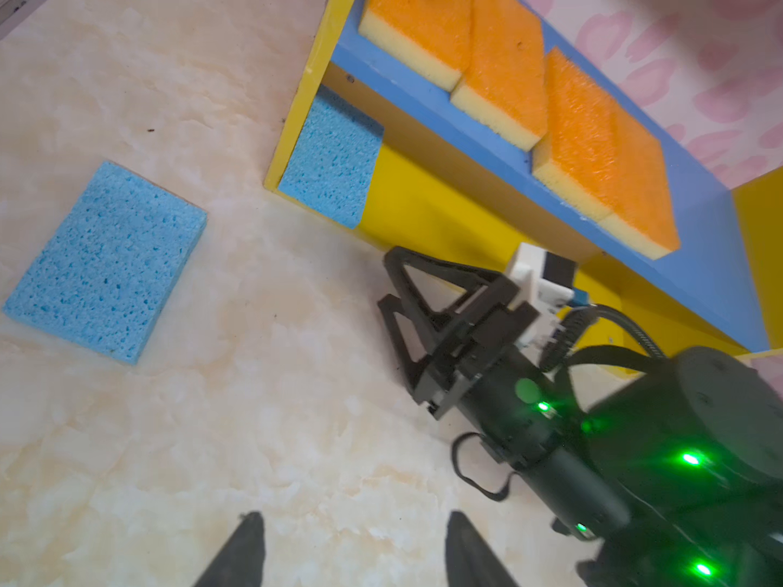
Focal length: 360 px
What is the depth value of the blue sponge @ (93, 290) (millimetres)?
237 millimetres
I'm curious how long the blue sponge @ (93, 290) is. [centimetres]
11.9 centimetres
